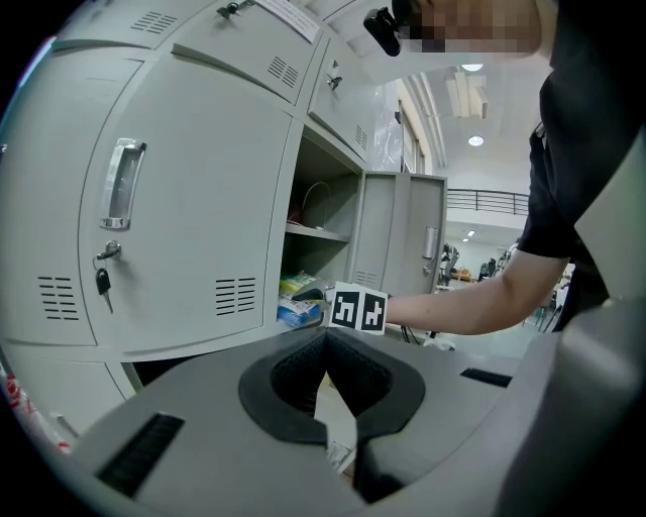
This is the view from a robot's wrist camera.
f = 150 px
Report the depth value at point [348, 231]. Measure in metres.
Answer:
approximately 0.525 m
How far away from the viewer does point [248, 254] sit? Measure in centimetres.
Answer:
approximately 23.7 cm
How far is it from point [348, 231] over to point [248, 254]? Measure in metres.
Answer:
approximately 0.367 m
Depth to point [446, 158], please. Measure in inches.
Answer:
approximately 155.3 in
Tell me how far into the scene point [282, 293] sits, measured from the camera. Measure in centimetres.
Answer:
approximately 39.9 cm
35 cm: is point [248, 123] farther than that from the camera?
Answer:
no
